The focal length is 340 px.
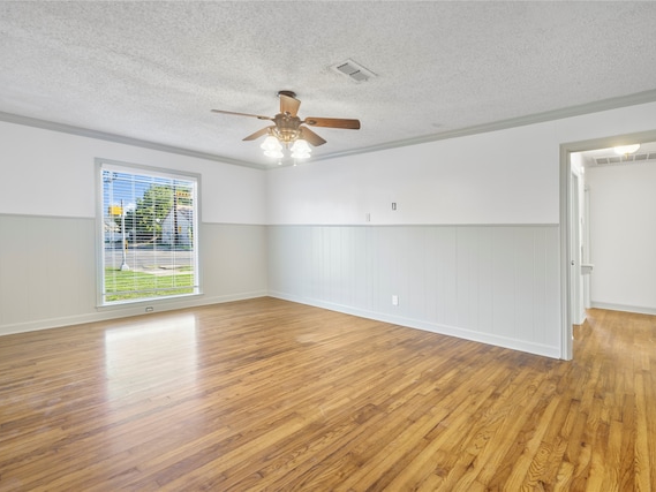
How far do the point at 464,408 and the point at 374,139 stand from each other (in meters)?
3.61

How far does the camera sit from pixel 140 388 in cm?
286

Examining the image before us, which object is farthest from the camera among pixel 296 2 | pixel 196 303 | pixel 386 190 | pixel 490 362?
pixel 196 303

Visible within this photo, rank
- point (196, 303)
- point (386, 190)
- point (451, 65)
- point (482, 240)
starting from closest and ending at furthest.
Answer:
point (451, 65) < point (482, 240) < point (386, 190) < point (196, 303)

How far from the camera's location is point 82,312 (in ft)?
15.7

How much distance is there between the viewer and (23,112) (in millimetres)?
4037

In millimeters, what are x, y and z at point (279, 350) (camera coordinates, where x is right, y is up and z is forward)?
(-539, -1168, 3819)

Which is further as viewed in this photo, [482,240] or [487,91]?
[482,240]

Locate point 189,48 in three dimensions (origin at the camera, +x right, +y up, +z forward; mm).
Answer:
(-1022, 1456, 2535)

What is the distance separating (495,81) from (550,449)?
2853 millimetres

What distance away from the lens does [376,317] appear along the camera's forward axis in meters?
5.22

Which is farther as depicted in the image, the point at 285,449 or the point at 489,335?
the point at 489,335

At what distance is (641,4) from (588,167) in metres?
4.85

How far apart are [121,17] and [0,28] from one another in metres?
0.91

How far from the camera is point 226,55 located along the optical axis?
262 centimetres

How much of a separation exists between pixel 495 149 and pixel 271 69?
9.08ft

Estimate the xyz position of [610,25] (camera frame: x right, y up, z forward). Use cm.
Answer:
(181, 141, 220)

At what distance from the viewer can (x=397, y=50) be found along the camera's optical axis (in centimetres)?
253

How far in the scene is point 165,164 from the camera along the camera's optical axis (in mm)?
5594

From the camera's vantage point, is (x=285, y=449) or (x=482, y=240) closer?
(x=285, y=449)

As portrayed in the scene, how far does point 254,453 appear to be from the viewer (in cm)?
203

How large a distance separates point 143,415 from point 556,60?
13.3 feet

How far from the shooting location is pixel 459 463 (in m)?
1.95
